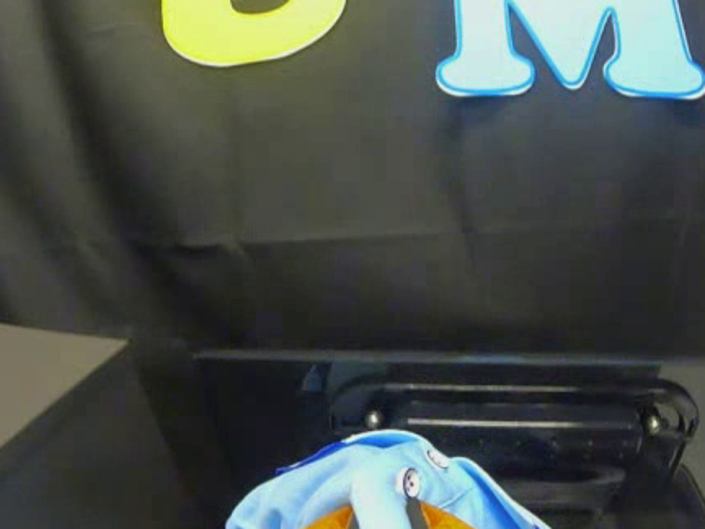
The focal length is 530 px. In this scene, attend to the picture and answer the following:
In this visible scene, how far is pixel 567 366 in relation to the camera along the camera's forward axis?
24.9 cm

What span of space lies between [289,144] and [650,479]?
23.73 inches

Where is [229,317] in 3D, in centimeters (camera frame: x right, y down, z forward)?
(-18.5, 8.9, 78.1)

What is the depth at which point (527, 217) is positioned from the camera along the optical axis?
625 millimetres

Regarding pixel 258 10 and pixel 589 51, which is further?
pixel 258 10

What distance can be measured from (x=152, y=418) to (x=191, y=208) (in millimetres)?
458

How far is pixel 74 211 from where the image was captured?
2.593 ft

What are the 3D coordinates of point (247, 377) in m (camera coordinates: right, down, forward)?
(-0.060, 0.073, 0.292)

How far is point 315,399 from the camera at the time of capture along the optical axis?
11.38 inches

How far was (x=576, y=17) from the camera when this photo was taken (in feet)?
1.770

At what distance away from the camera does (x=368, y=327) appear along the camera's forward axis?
0.718m

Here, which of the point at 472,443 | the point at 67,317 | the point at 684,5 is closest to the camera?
the point at 472,443

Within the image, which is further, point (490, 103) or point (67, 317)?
point (67, 317)

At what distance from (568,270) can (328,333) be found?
33.8cm

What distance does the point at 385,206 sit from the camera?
670mm

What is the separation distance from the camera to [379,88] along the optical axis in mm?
642

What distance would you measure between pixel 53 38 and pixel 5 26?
11.9 cm
